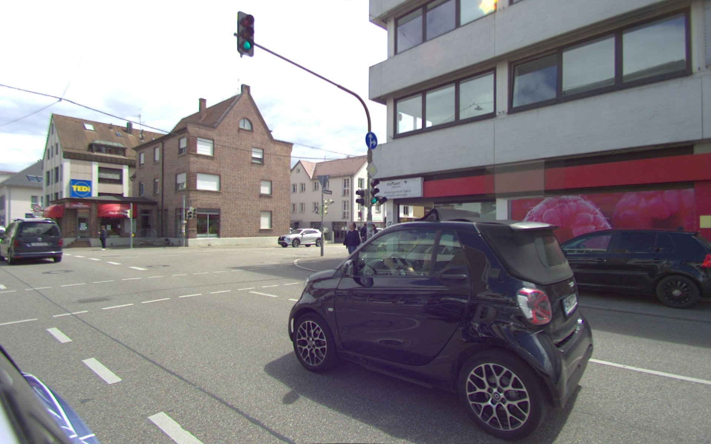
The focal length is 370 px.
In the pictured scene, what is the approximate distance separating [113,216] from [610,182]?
1366 inches

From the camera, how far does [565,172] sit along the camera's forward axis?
1134 centimetres

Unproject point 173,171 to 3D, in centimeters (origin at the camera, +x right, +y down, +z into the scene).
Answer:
(-1546, -422, 3237)

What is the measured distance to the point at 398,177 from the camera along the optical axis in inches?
646

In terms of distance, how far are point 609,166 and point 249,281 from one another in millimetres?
10827

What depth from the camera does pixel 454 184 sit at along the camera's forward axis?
46.3 feet

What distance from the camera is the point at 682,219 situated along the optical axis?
9.65 metres

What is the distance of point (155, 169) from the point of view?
35165 millimetres

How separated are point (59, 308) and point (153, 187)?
1251 inches

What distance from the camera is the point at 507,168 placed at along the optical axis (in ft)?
35.1

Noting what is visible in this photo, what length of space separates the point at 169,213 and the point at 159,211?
2690mm

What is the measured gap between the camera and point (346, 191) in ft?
146

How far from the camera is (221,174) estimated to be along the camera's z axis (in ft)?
107

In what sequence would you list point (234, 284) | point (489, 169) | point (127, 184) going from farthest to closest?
point (127, 184)
point (489, 169)
point (234, 284)

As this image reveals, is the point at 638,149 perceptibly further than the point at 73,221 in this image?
No

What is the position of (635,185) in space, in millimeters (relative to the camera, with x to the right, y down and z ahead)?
(8024, -960, 10378)

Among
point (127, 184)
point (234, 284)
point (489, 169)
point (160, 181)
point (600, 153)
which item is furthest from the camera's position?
point (127, 184)

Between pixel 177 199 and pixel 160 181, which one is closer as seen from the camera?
pixel 177 199

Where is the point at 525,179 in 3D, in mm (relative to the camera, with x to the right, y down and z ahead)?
(5773, -1329, 12182)

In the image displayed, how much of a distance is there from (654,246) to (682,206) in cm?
1006

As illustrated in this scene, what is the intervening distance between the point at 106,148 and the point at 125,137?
234 inches

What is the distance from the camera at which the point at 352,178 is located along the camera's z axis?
43.6 m

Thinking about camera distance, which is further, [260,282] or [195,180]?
[195,180]
